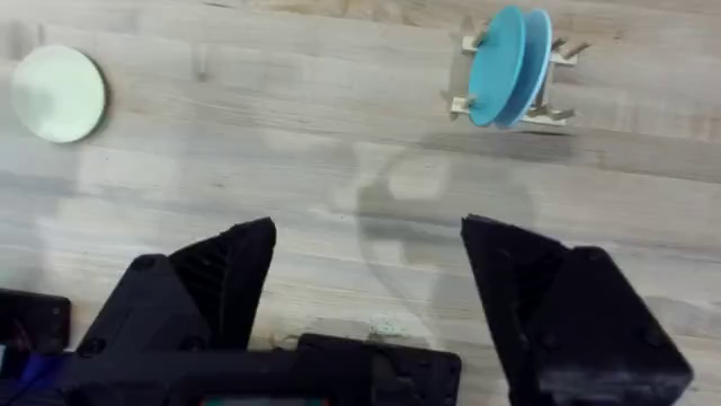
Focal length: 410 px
check: width of the plate < 0.3 m? Answer in JSON.
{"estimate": true}
Which is the more distant of the plate and the plates? Answer in JSON.
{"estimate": "plate"}
What is the direct line distance between the plate located at (59, 93) and the plates located at (508, 65)? (in m) Answer in JSON.
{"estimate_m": 0.517}
